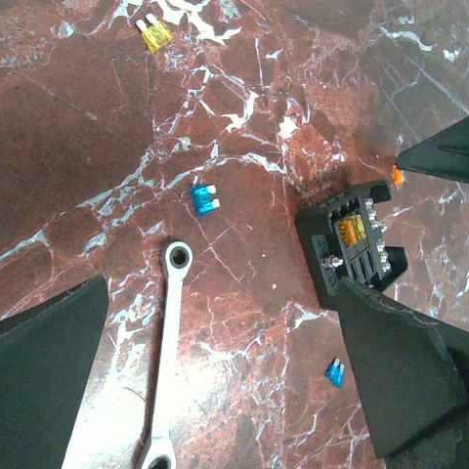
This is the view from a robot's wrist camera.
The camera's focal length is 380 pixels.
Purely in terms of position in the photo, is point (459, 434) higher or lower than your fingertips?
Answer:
Lower.
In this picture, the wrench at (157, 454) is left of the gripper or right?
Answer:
Left.
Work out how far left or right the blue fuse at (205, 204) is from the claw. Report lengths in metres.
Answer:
Left by 0.005 meters.
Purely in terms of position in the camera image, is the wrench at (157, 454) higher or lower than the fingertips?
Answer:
Lower.
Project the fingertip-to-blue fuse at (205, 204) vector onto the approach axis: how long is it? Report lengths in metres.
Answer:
0.088 meters.
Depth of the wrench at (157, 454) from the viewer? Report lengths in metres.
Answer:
0.210 meters.
